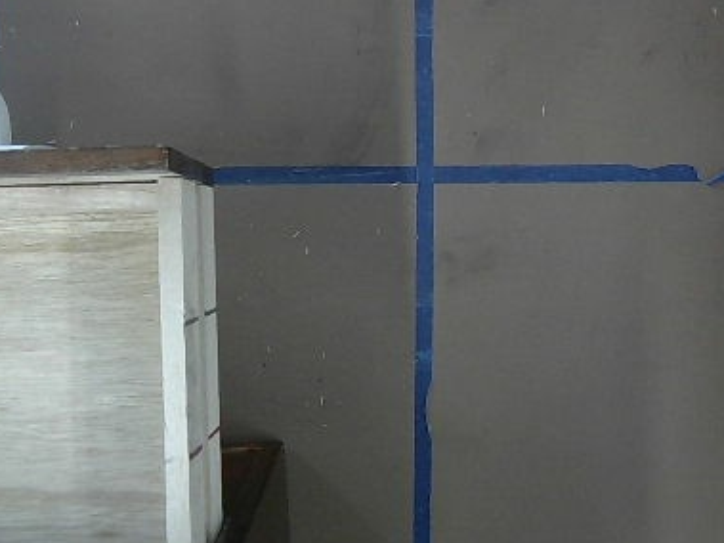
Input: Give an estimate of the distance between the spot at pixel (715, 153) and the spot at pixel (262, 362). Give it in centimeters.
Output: 28.3 cm
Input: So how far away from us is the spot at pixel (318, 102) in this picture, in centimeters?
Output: 49.6 cm
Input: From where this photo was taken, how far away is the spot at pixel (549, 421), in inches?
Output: 20.2 in
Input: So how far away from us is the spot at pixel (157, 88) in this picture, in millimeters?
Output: 498 mm
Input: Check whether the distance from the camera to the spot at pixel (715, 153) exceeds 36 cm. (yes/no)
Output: yes
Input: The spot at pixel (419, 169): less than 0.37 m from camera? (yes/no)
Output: no
